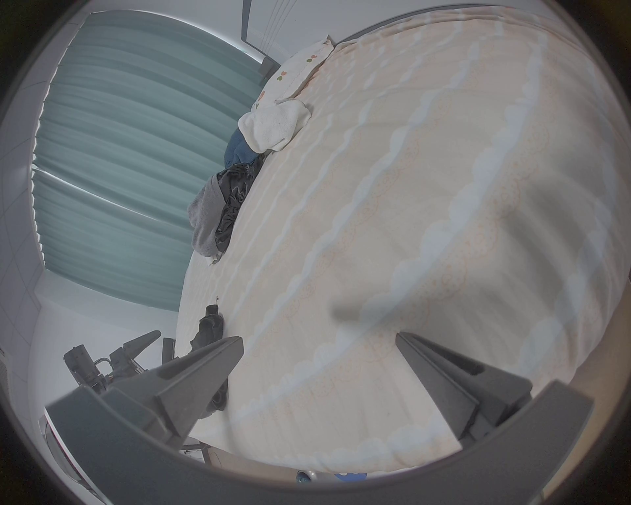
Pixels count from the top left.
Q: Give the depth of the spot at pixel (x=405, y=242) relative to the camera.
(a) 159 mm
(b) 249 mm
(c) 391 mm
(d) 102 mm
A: (d) 102 mm
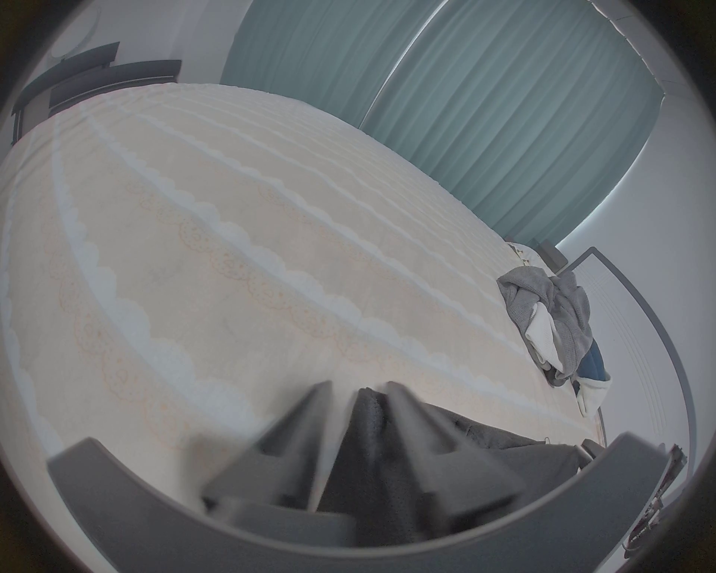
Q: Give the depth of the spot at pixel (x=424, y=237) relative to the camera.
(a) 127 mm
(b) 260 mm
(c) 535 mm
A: (b) 260 mm
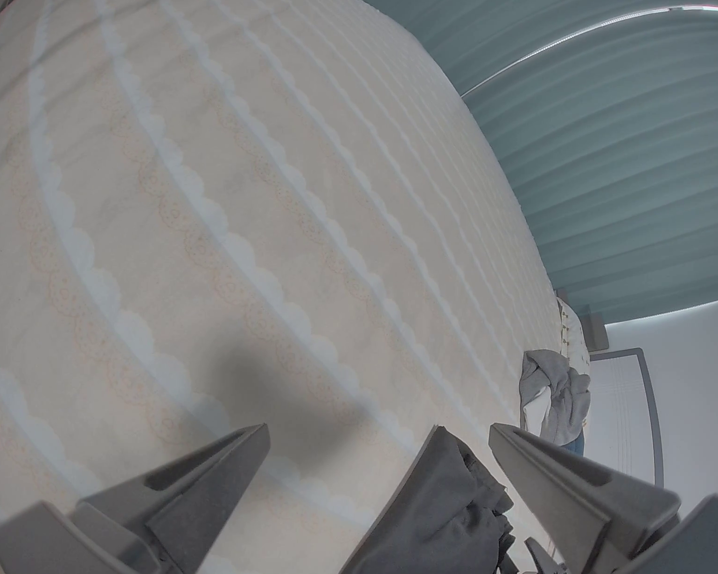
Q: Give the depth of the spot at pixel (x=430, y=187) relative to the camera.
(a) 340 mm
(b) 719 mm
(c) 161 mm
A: (a) 340 mm
